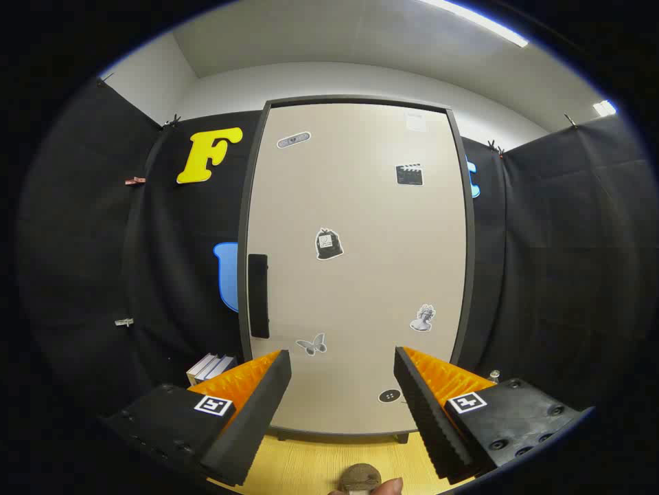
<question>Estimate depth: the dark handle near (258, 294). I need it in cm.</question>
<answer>31.6 centimeters</answer>
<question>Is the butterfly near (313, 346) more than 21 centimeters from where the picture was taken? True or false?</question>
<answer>True</answer>
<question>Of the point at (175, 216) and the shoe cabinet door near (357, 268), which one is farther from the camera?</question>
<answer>The point at (175, 216)</answer>
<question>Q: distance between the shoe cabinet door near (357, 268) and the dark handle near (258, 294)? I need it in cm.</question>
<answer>15.2 centimeters</answer>
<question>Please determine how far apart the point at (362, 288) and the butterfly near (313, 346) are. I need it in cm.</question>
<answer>12.8 centimeters</answer>
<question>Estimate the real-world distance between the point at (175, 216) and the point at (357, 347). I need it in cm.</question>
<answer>84.5 centimeters</answer>
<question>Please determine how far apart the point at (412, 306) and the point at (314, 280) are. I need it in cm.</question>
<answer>15.0 centimeters</answer>
